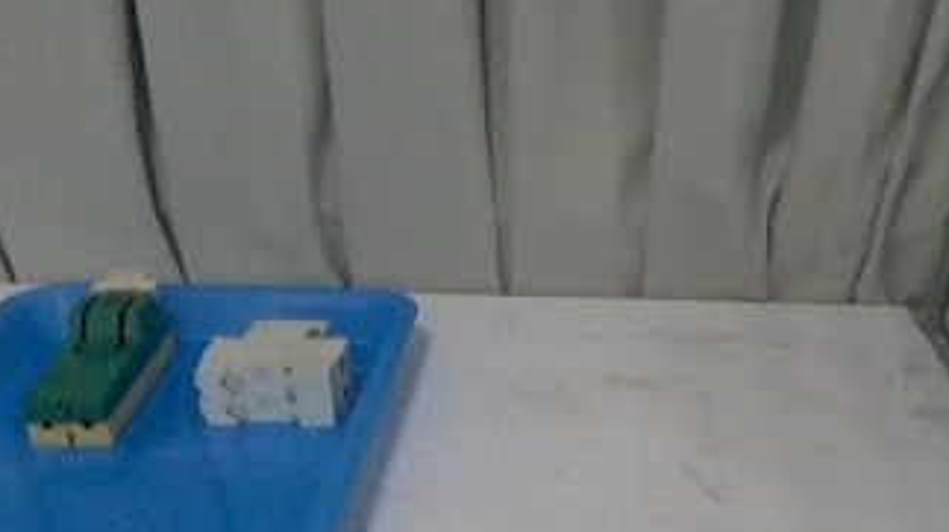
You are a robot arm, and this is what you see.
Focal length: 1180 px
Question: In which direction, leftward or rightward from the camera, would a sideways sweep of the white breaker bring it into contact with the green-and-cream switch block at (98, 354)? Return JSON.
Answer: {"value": "leftward"}

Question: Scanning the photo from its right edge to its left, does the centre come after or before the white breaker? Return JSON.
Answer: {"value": "before"}

